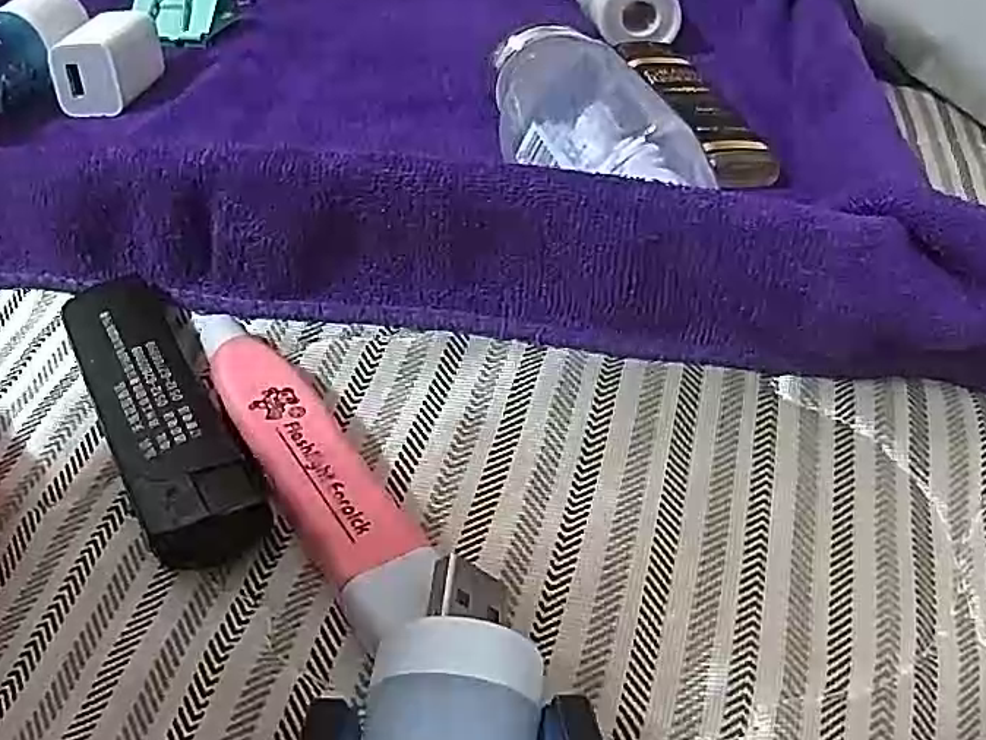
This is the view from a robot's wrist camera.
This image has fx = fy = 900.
Which direction should a lid resting on the pink flashlight stick at (309, 458) be shifted in the image to cover the black rectangular stick at (161, 418) instead, right or left? left
Seen from the camera, which direction should I sweep my arm to get from the pink flashlight stick at (309, 458) over to the black rectangular stick at (161, 418): right or left? left
If a radar at the camera scanned the scene, which of the pale blue cap at (445, 712) or the black rectangular stick at (161, 418) would give the longer echo delay? the black rectangular stick
